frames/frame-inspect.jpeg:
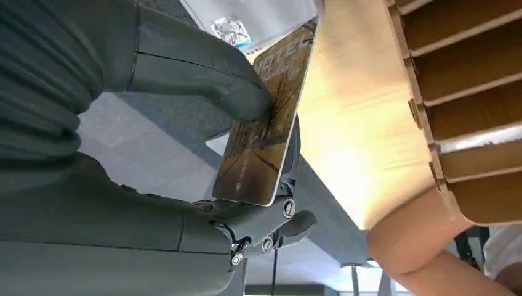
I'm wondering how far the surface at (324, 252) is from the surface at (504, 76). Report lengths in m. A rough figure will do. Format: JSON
{"estimate_m": 3.6}

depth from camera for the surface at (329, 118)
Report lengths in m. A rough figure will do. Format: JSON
{"estimate_m": 0.3}

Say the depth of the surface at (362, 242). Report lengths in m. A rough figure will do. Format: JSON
{"estimate_m": 3.0}

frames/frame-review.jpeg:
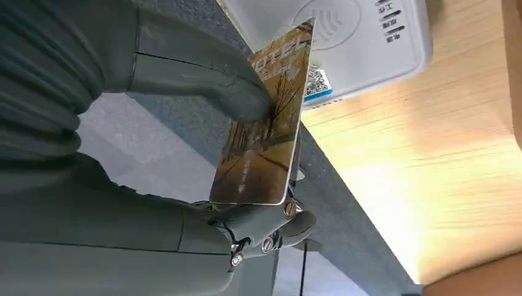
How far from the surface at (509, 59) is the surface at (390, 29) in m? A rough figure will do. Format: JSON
{"estimate_m": 0.1}

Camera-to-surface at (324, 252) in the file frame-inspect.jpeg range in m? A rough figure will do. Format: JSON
{"estimate_m": 3.4}

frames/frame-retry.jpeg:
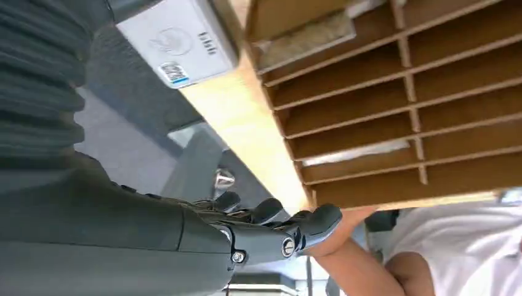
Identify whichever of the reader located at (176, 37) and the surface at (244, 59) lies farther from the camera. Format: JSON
{"estimate": "surface at (244, 59)"}

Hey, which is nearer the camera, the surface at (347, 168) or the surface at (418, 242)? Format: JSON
{"estimate": "surface at (347, 168)"}

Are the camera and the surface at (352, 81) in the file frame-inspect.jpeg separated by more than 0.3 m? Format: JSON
{"estimate": false}

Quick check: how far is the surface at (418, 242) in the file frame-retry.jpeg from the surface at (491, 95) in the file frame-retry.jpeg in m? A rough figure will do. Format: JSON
{"estimate_m": 0.6}

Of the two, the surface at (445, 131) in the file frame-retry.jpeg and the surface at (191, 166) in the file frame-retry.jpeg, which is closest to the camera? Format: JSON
{"estimate": "surface at (445, 131) in the file frame-retry.jpeg"}

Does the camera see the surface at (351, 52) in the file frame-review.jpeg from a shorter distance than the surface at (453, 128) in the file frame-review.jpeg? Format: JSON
{"estimate": true}

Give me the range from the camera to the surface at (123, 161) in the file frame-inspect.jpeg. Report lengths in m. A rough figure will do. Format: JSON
{"estimate_m": 1.8}

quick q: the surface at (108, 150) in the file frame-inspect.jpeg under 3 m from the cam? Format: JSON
{"estimate": true}

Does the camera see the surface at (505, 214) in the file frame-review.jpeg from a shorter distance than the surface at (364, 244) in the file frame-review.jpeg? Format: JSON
{"estimate": true}

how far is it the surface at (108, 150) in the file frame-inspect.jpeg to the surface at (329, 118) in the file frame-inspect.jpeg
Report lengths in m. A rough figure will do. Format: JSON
{"estimate_m": 1.8}

